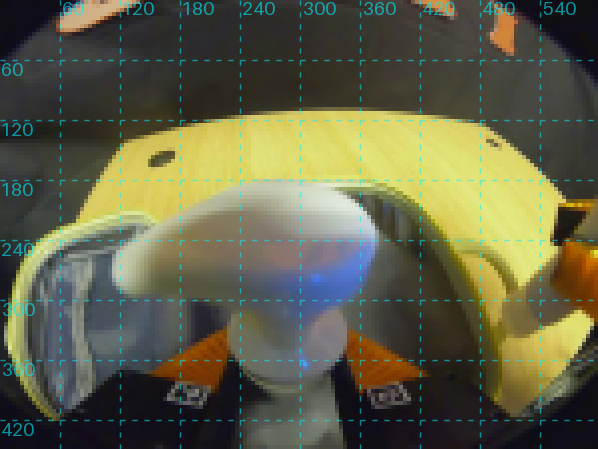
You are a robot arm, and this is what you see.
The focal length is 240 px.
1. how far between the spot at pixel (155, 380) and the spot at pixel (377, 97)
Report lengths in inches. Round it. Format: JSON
{"answer_in": 26}
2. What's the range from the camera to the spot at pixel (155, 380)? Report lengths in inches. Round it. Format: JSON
{"answer_in": 2}
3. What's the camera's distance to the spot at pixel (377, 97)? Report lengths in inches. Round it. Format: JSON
{"answer_in": 19}
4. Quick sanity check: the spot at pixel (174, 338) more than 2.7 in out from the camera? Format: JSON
{"answer": true}
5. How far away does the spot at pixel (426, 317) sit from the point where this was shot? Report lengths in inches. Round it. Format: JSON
{"answer_in": 6}
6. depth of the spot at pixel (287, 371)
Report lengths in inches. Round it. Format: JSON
{"answer_in": 3}
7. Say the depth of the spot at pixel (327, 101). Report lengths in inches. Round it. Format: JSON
{"answer_in": 19}
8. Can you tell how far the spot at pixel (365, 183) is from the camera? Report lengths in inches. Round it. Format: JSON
{"answer_in": 9}
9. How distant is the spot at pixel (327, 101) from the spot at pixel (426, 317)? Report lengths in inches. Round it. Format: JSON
{"answer_in": 21}
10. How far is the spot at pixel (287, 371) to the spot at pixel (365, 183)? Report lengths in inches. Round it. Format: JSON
{"answer_in": 8}
